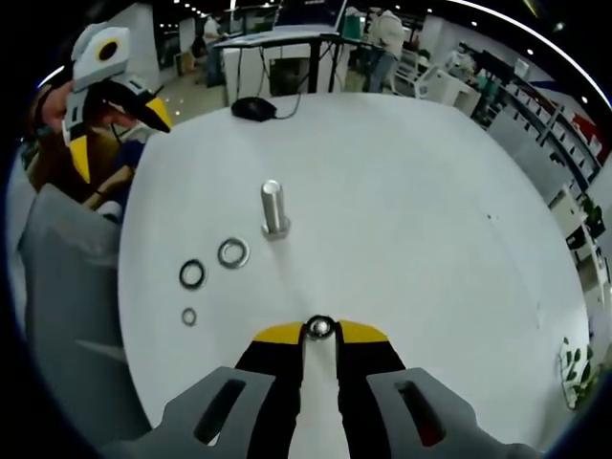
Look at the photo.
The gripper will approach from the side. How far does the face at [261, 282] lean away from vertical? ~90°
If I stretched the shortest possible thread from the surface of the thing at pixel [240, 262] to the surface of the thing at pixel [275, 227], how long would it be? ~0.9 inches
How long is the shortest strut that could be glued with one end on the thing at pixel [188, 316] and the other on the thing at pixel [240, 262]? ~2.3 inches
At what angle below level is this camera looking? ~58°
